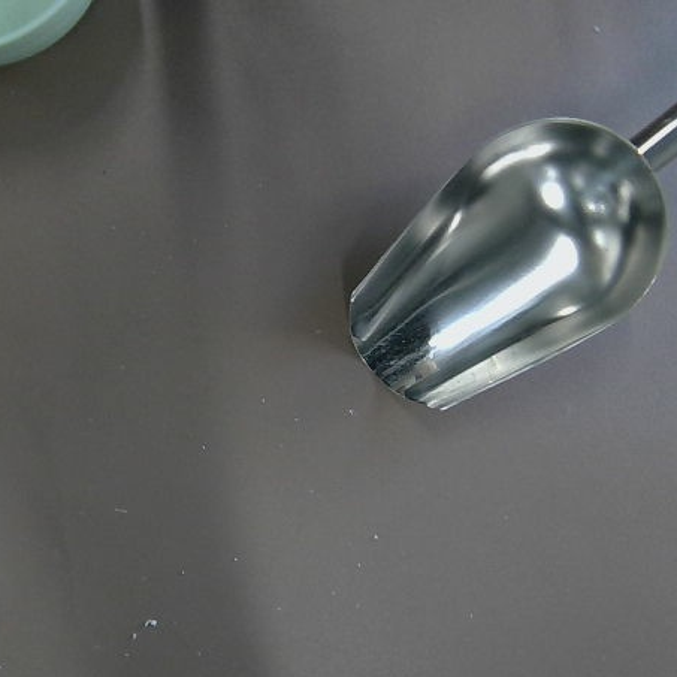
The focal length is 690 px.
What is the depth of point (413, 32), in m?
0.341
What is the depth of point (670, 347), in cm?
34.1
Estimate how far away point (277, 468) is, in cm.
34.2
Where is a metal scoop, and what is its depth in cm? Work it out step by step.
Location: (538, 245)
Opposite edges: (506, 132), (651, 283)
Size in the image = √((651 - 506)² + (283 - 132)²) = 209 px
Physical size ≈ 9.1 cm
Distance = focal length · physical size / size in the image = 690 · 9.1 / 209 = 30.0 cm
